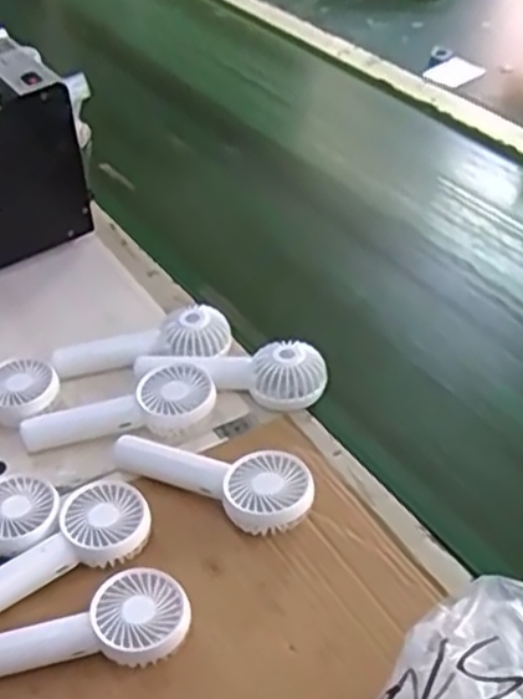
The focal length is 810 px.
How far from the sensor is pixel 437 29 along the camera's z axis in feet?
4.025

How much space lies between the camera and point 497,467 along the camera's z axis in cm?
60.4

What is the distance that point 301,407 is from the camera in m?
0.622

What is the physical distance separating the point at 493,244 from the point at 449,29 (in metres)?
0.510

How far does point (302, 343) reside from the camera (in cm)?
63.2

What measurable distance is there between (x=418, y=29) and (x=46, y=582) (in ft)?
3.184

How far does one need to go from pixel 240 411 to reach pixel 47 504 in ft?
0.573

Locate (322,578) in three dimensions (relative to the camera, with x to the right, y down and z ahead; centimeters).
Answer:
(3.9, 14.4, 50.2)

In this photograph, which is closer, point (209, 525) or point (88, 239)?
point (209, 525)

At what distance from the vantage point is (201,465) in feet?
1.780

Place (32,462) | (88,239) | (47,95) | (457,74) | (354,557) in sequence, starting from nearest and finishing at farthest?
1. (354,557)
2. (32,462)
3. (47,95)
4. (88,239)
5. (457,74)

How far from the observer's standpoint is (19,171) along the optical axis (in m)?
0.730

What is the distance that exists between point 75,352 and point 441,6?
0.875 m

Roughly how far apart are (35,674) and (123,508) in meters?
0.120

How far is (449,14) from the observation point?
1272 mm

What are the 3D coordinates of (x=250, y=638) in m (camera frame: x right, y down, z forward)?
(-0.005, 0.173, 0.468)

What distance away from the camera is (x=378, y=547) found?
0.519 m

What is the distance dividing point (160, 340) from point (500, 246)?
1.134ft

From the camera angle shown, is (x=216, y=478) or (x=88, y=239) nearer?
(x=216, y=478)

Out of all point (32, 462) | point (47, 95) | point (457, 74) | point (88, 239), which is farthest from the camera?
point (457, 74)

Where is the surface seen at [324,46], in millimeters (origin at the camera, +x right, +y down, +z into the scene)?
(73, -376, 1182)

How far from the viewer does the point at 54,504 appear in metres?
0.509
